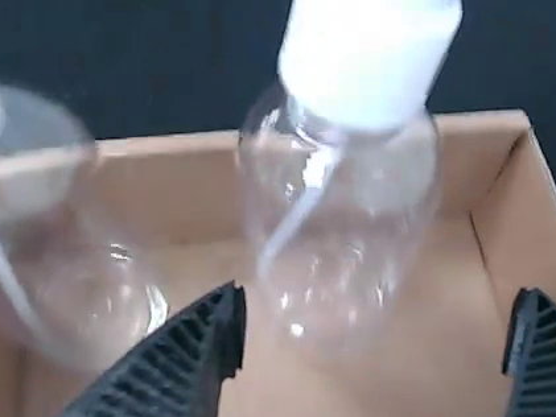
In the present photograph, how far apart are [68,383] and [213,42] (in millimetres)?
129

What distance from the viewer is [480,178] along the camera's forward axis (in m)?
0.18

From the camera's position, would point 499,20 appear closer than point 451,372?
No

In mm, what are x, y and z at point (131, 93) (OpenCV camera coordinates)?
(-52, -41, 218)

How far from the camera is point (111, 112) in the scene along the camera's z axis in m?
0.21

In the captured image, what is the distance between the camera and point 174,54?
225mm

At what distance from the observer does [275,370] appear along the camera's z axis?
175mm

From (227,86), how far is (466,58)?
0.09 m

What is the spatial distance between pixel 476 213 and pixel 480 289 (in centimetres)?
2.6

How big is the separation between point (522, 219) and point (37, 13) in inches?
7.38

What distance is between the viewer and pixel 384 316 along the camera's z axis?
18.0cm

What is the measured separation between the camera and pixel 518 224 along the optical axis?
6.62 inches

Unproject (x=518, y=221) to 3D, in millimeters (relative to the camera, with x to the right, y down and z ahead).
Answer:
(69, 4, 168)

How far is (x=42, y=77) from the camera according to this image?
0.22m

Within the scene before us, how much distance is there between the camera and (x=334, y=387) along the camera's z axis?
0.564 ft

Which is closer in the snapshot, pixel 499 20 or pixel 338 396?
pixel 338 396

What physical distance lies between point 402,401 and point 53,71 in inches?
6.46

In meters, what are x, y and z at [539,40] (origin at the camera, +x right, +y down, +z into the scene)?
(0.100, -0.065, 0.226)

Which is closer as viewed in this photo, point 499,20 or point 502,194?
point 502,194

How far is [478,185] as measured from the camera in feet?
0.59

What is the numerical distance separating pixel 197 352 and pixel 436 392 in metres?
0.09
